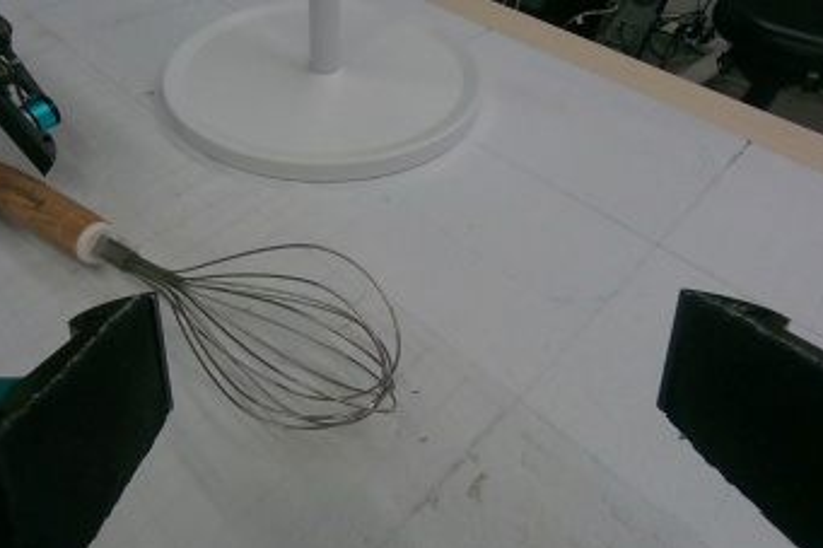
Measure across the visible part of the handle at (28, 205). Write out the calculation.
Real size ≈ 2.3 cm
Edges: (18, 224), (42, 182)
Size in pixels = √((42 - 18)² + (224 - 182)²) = 48 px
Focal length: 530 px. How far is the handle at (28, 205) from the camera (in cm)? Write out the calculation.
Depth = focal length × real size / size in pixels = 530 × 2.3 / 48 = 25.4 cm
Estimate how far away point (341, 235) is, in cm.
26.2
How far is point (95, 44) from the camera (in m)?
0.379
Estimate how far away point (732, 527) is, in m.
0.178
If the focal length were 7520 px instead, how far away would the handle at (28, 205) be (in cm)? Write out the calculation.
Depth = focal length × real size / size in pixels = 7520 × 2.3 / 48 = 360.3 cm
